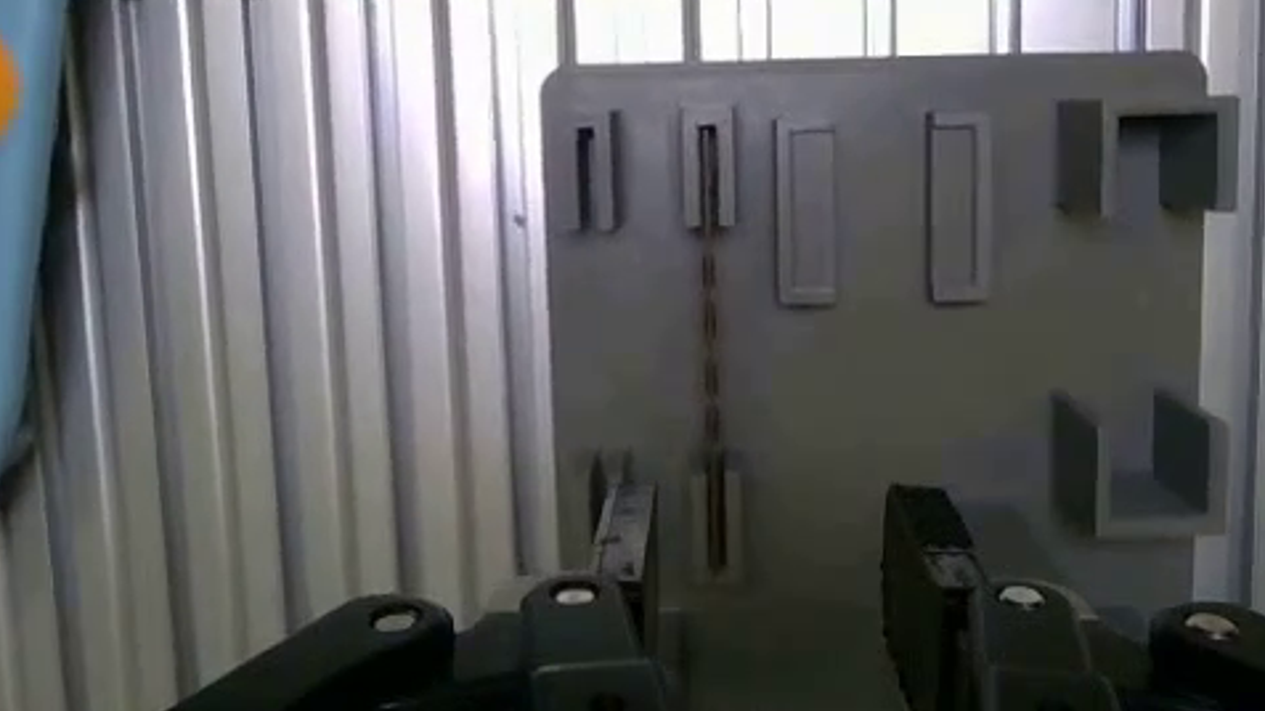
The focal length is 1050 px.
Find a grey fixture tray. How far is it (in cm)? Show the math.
Position in the image: (961, 237)
Edges: (555, 394), (1193, 376)
Apparent size = √((1193 − 555)² + (394 − 376)²) = 638 px
Actual size ≈ 20.4 cm
Distance from the camera = focal length × actual size ÷ apparent size = 1050 × 20.4 ÷ 638 = 33.6 cm
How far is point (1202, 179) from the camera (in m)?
0.300
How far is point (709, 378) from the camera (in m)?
0.333
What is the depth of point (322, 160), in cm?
33.6
